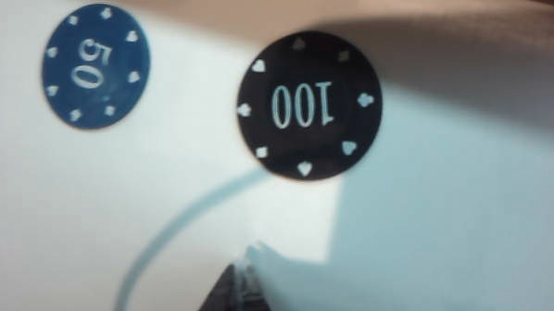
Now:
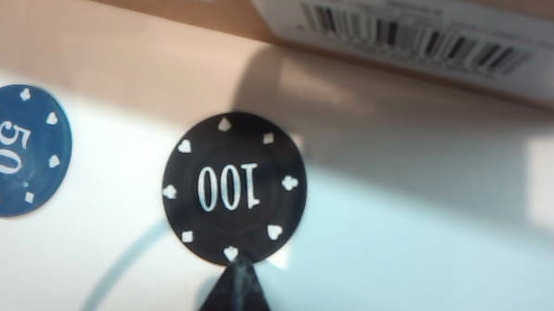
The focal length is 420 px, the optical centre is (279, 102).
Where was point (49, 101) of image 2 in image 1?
[130, 20]
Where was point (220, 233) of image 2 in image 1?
[293, 149]
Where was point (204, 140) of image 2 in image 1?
[278, 59]
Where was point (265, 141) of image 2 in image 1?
[340, 59]
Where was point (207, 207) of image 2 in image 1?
[281, 125]
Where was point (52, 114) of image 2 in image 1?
[132, 32]
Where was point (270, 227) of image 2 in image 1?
[344, 143]
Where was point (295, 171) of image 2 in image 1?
[370, 89]
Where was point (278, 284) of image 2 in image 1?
[349, 199]
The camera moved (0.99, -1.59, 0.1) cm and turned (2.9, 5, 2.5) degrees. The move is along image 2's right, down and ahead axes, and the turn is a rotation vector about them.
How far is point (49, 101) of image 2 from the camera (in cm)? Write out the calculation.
Match in image 1: (130, 20)
Lens distortion: small
Corrected for the turn = (130, 20) rotated by (-2.9, -5, -2.5) degrees = (86, 47)
Shift in y = 47 − 101 = -54 px
Pixels from centre = 47 − 102 = -55 px
Depth = (focal length × move down − pixels from centre × move ahead) ÷ shift = (420 × (-1.59) − (-55) × 0.1) ÷ (-54) = (-667.8 − (-5.5)) ÷ (-54) = -662.3 ÷ (-54) = 12.3 cm
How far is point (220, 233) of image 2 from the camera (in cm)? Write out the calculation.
Match in image 1: (293, 149)
Lens distortion: small
Corrected for the turn = (293, 149) rotated by (-2.9, -5, -2.5) degrees = (259, 171)
Shift in y = 171 − 233 = -62 px
Pixels from centre = 171 − 102 = 69 px
Depth = (focal length × move down − pixels from centre × move ahead) ÷ shift = (420 × (-1.59) − 69 × 0.1) ÷ (-62) = (-667.8 − 6.9) ÷ (-62) = -674.7 ÷ (-62) = 10.9 cm
